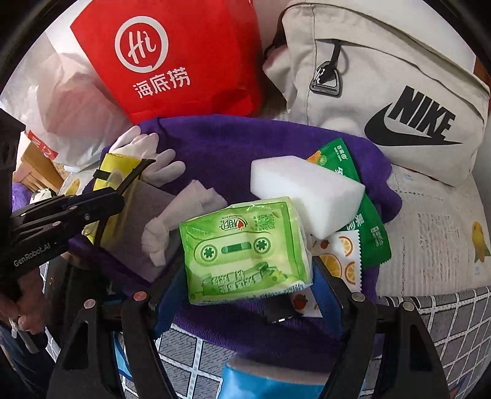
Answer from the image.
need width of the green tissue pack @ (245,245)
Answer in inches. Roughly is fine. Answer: Around 3 in
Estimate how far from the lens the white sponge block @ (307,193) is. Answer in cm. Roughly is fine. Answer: Around 12 cm
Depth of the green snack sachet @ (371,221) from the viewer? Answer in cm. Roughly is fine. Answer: Around 12 cm
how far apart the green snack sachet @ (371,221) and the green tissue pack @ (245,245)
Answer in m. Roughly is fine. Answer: Around 0.09 m
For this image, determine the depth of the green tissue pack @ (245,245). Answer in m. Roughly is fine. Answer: Around 0.10 m
